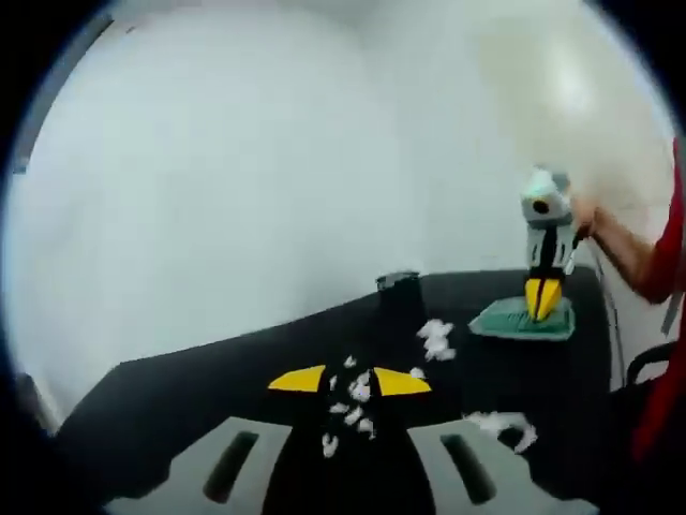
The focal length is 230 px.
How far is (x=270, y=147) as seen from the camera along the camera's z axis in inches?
24.16

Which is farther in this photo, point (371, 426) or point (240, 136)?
point (240, 136)

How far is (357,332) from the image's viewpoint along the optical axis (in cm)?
43.9

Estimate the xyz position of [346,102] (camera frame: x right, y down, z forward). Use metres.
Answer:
(-0.016, -0.673, 0.766)

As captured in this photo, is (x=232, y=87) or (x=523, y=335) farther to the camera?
(x=232, y=87)

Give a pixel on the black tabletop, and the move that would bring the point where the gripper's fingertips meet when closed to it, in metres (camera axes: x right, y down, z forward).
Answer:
[214,376], offset (-0.234, 0.143, 0.184)

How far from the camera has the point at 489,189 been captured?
0.648 m

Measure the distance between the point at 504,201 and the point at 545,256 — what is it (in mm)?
513

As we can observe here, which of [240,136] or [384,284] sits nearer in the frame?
[384,284]

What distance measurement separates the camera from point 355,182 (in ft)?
2.570

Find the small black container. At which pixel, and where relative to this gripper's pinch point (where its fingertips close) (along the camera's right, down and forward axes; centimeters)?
(398,283), offset (9.3, -1.5, 29.9)

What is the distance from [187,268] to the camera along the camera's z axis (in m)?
0.492

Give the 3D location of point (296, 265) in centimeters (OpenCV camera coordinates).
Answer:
(-16.2, 0.2, 66.6)

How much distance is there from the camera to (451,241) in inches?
33.01

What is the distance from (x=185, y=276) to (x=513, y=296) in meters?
0.793

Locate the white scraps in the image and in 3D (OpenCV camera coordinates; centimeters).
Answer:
(359,394), at (1.0, 14.6, 22.6)

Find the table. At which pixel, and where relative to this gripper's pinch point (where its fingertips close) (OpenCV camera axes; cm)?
(193, 386), offset (-25.5, 14.9, 14.1)

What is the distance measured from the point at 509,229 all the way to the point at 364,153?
1.973ft

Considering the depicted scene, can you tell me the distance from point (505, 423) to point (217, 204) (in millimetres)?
710

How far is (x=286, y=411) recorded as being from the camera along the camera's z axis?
6.7 cm

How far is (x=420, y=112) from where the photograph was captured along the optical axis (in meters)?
0.776
